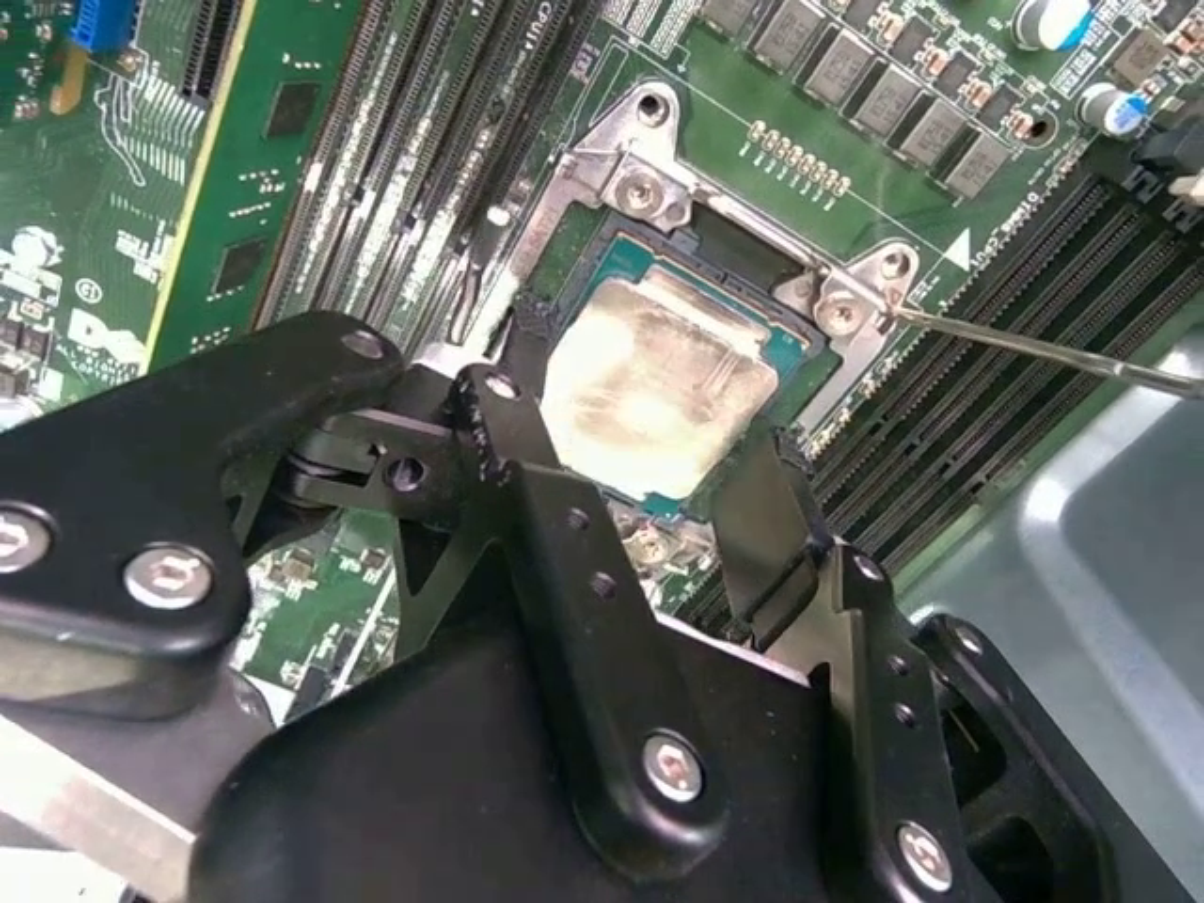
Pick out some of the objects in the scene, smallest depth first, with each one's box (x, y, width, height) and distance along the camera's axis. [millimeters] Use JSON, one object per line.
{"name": "silver capacitor", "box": [1078, 83, 71, 56], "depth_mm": 124}
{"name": "metal CPU socket bracket", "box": [478, 81, 442, 348], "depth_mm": 133}
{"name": "green computer motherboard", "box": [0, 0, 1204, 709], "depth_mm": 134}

